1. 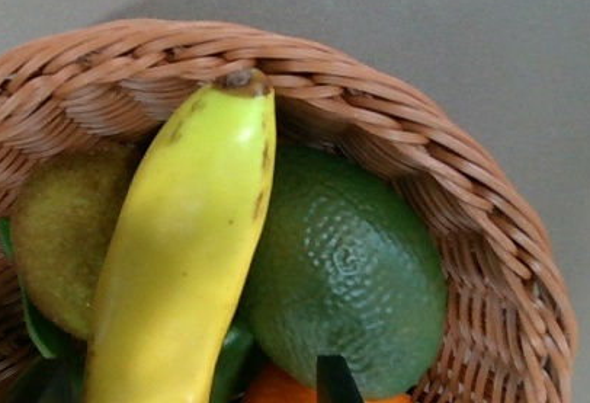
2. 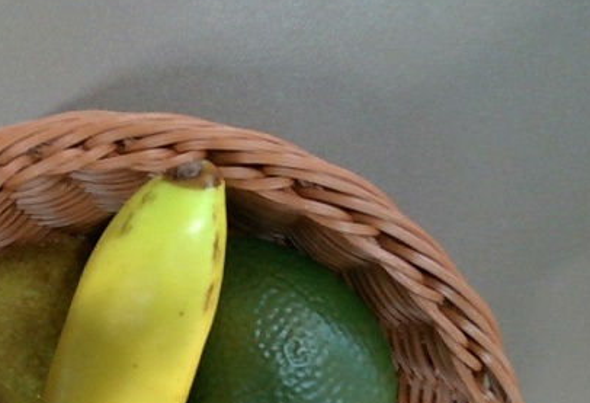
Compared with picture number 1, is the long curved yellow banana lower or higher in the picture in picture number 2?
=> Lower
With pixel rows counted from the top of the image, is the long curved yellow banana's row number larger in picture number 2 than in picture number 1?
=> Yes
